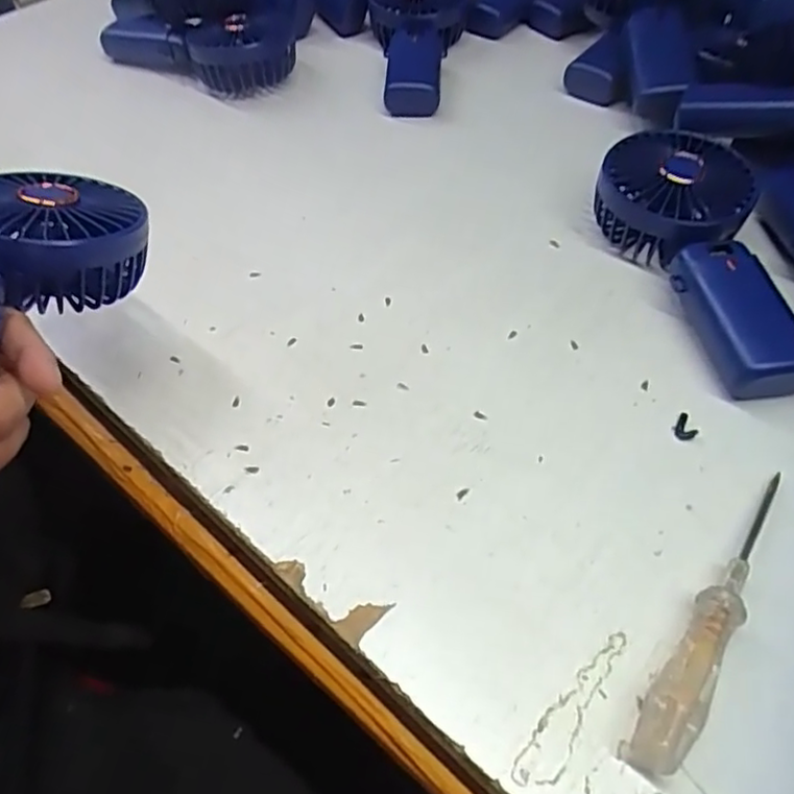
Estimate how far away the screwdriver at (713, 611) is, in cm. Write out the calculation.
Edge pixels: (776, 474), (646, 775)
Physical size across the view ≈ 12.8 cm
Size in pixels = sqrt((776 - 646)^2 + (775 - 474)^2) = 328 px
Focal length ≈ 670 px
Distance = focal length * physical size / size in pixels = 670 * 12.8 / 328 = 26.1 cm
